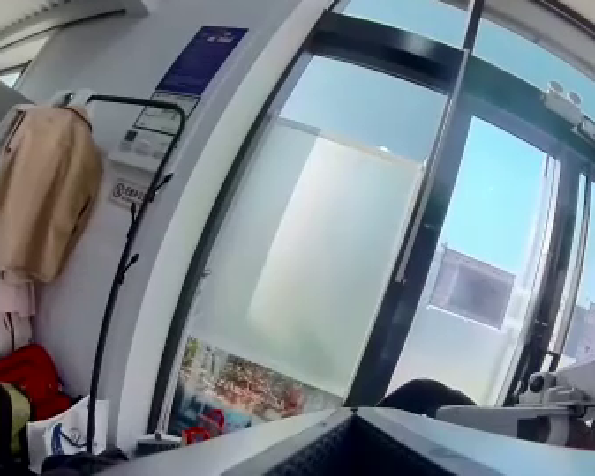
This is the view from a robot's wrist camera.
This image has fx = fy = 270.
**Question:** What is the depth value of the coat rack @ [112, 298], in centimeters? Round it.
**Answer:** 87

**Question:** Work out how far pixel [481, 156] is from the camera's viewpoint. Give it in centimeters. Round it.
**Answer:** 128

**Question:** Distance from camera to pixel [519, 342]: does it exceed 50 centimetres?
**Answer:** yes

**Question:** Find the depth of pixel [534, 212]. Give it in centimeters. Round it.
**Answer:** 116

**Question:** Does pixel [129, 346] or pixel [265, 200] sit farther from the camera?
**Answer:** pixel [265, 200]

